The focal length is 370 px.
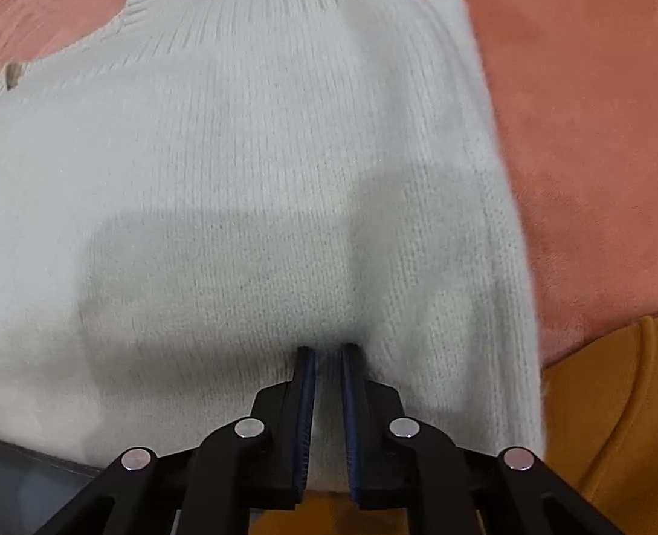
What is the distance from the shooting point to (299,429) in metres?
0.08

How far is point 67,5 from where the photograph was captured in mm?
244

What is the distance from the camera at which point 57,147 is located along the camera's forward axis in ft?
0.46

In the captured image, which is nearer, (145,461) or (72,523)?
(72,523)

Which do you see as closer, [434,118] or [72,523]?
[72,523]

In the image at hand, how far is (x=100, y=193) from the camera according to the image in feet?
0.42

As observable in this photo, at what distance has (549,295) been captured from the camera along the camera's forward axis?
11.1 centimetres

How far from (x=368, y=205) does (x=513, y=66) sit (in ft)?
0.37

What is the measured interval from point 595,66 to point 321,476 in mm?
229

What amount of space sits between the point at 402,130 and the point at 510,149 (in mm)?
52

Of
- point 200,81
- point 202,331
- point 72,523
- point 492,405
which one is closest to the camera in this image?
point 72,523

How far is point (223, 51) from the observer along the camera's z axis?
13.9 centimetres

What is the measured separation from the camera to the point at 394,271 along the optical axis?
10.5cm

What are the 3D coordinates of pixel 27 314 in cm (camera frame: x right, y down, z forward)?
(-12.9, 2.1, 12.0)

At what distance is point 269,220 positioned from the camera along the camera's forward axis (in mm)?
117

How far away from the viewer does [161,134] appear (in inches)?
5.15

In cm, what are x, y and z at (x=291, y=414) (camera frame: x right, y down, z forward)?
(-0.9, 3.5, 8.3)

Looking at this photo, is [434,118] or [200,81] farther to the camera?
[200,81]

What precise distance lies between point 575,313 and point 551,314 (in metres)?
0.01

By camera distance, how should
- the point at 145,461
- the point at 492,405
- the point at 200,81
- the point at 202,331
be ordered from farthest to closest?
the point at 200,81
the point at 202,331
the point at 492,405
the point at 145,461

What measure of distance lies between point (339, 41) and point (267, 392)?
0.13m

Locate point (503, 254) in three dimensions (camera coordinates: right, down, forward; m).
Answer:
(0.050, -0.004, 0.099)

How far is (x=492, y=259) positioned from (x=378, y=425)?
0.184 feet
